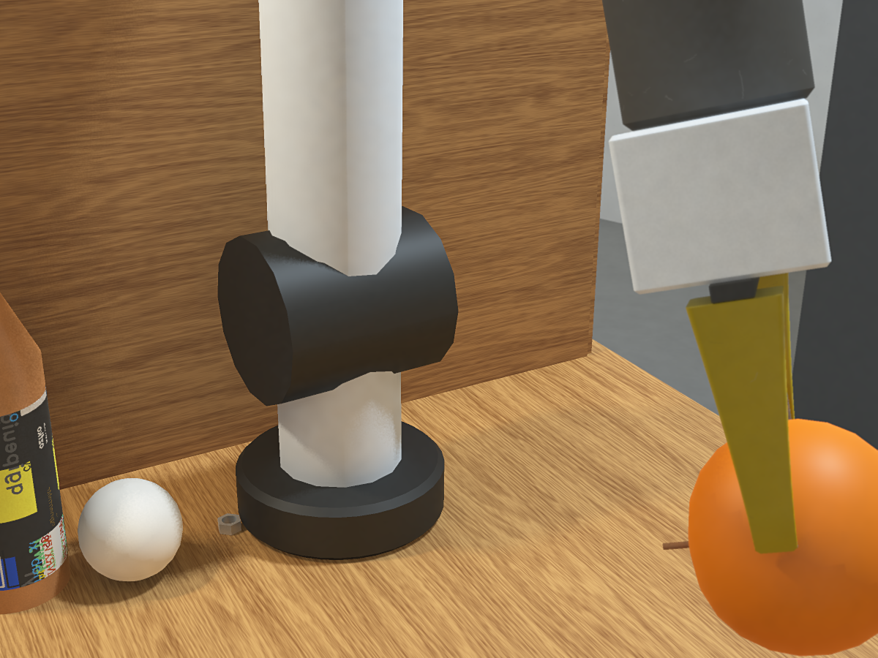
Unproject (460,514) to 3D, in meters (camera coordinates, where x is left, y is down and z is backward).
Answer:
(-0.013, 0.114, -0.736)

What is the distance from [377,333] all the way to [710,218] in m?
0.322

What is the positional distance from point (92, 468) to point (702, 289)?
253.6 centimetres

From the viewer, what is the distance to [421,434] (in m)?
0.758

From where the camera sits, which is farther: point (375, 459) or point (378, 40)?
point (375, 459)

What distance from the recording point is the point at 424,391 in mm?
884

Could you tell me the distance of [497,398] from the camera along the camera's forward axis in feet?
2.904

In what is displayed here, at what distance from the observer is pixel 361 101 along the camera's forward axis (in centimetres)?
61.1

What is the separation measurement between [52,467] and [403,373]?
0.296 m

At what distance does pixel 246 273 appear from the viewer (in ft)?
2.160

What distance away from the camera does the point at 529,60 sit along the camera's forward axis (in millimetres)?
832

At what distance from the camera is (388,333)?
659 mm

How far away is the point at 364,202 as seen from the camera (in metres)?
0.634

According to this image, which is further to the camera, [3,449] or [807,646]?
[3,449]

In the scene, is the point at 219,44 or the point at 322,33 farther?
the point at 219,44

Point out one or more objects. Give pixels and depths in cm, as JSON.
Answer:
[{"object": "nut", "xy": [229, 524], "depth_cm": 71.1}]

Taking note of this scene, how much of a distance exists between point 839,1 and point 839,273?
1142 millimetres

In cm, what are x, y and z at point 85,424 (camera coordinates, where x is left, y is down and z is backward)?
(22.3, 6.0, -75.4)
